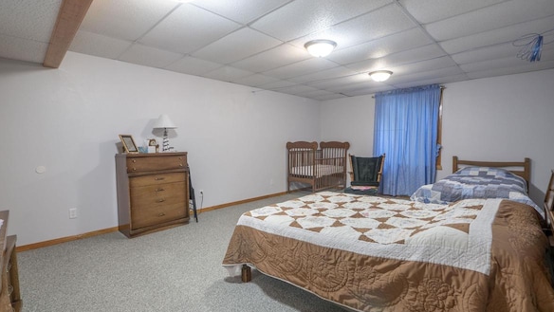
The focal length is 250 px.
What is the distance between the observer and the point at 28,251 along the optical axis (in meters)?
2.70

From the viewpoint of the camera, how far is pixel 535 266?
3.45 ft

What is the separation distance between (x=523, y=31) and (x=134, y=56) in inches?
163

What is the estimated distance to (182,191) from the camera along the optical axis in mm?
3501

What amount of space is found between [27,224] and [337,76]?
4.35 metres

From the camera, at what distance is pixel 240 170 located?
15.4 ft

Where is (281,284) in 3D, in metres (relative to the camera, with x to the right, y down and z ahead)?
(0.04, 1.04, 2.02)

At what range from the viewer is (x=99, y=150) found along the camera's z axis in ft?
10.4

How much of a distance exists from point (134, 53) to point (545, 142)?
18.8ft

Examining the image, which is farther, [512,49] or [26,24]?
[512,49]

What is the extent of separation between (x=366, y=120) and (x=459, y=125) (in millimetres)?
1689

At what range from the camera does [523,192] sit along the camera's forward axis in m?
2.92

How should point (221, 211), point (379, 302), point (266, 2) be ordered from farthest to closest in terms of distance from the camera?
1. point (221, 211)
2. point (266, 2)
3. point (379, 302)

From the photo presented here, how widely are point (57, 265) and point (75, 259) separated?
5.4 inches

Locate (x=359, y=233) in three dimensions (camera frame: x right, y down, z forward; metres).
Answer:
(0.51, 0.48, 1.55)

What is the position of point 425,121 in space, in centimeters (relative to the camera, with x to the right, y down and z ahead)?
(274, -63, 456)

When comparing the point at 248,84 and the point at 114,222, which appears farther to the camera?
the point at 248,84

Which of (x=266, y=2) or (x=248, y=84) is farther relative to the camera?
(x=248, y=84)

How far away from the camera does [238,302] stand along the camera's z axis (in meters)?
1.79

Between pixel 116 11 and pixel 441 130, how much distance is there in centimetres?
499

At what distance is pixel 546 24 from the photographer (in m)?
2.17

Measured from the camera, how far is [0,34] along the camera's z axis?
2.13m

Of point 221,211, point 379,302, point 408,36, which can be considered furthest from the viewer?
point 221,211
